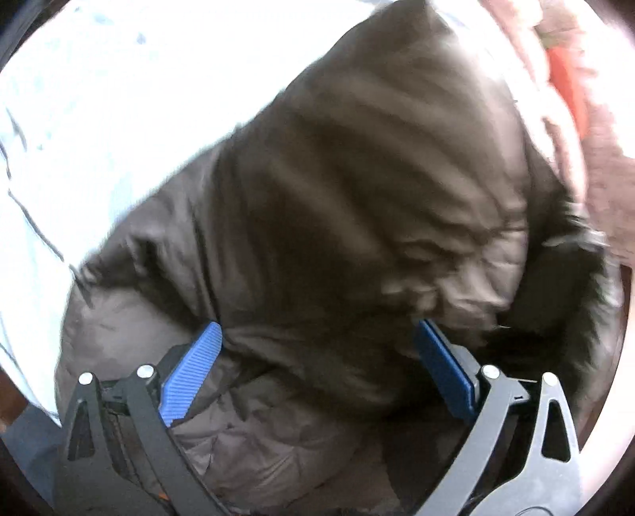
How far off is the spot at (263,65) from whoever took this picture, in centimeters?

Roughly 17.0 cm from the viewpoint.

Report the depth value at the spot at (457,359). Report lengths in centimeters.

Maybe 7.2 cm.

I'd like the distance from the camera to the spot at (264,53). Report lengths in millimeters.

It's about 167 mm away.

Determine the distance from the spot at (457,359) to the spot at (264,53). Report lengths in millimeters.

265 mm or so.

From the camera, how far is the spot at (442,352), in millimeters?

Somewhere near 79 mm.

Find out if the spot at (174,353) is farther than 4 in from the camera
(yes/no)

no

